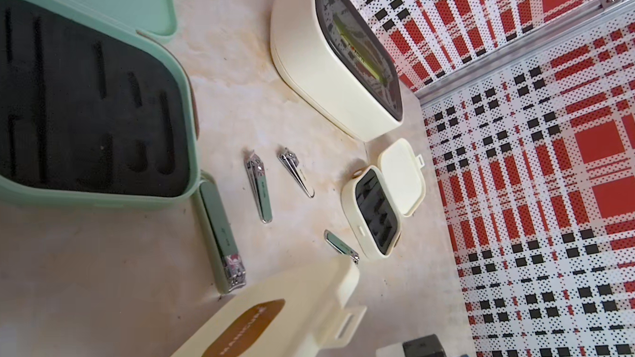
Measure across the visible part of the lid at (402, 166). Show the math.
Physical size ≈ 10.9 cm
Edge pixels: (393, 143), (418, 206)
Apparent size = √((418 − 393)² + (206 − 143)²) = 68 px
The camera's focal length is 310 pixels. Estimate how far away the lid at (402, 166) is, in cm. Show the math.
Depth = focal length × physical size ÷ apparent size = 310 × 10.9 ÷ 68 = 49.7 cm
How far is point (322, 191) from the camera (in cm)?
36.8
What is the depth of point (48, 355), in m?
0.15
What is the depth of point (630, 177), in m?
0.63
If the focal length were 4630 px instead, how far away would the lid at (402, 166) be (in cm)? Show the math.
Depth = focal length × physical size ÷ apparent size = 4630 × 10.9 ÷ 68 = 742.2 cm
